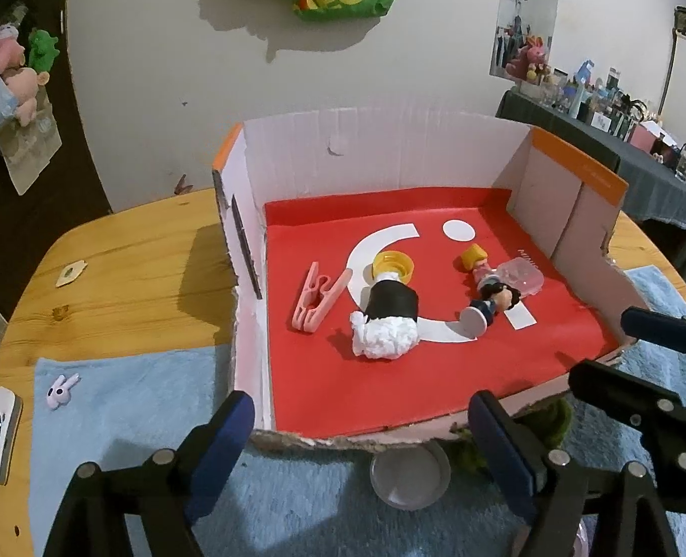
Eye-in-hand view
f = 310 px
depth to the point at [399, 143] = 0.252 m.
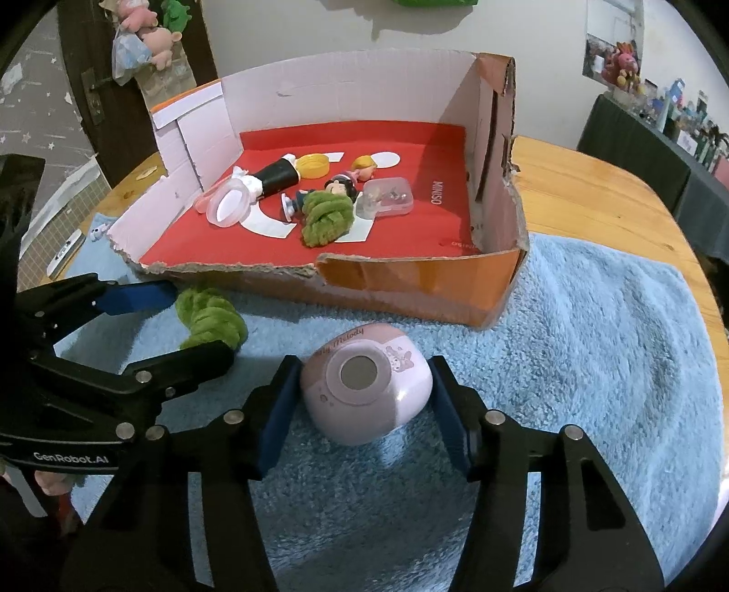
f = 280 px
depth to the point at [483, 91] = 0.170 m.
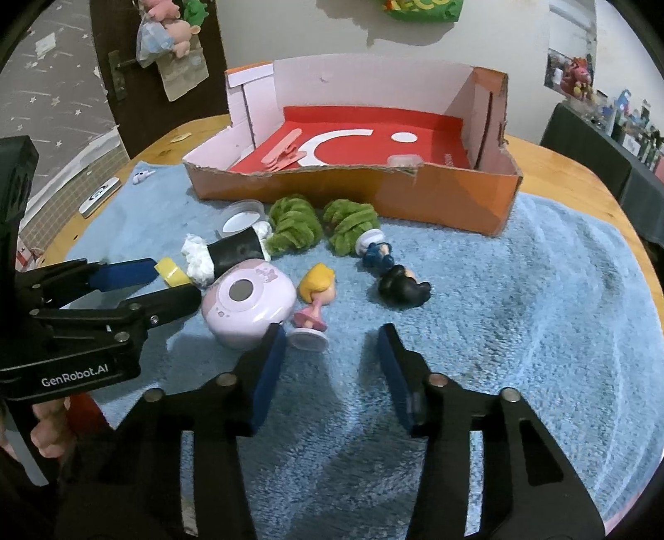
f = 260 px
depth to the point at [485, 311] = 0.128 m.
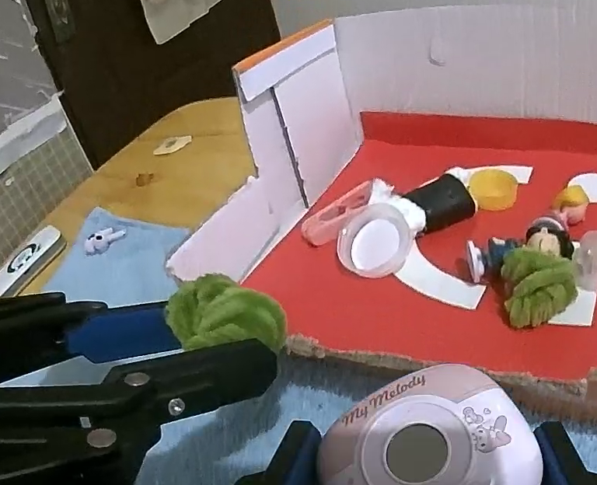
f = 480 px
depth to the point at [75, 265] = 0.400 m.
